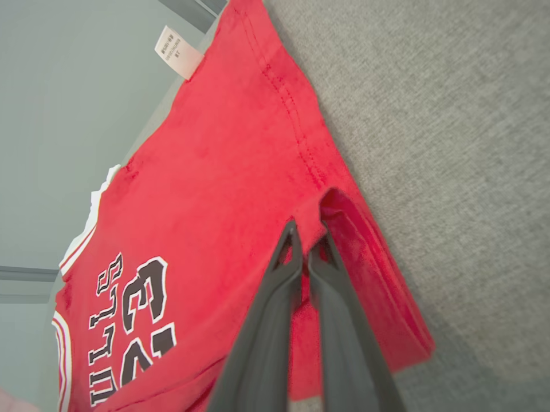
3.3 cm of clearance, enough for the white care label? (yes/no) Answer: yes
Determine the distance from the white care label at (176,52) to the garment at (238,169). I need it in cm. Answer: 12.2
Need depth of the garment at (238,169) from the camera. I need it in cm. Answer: 16.0
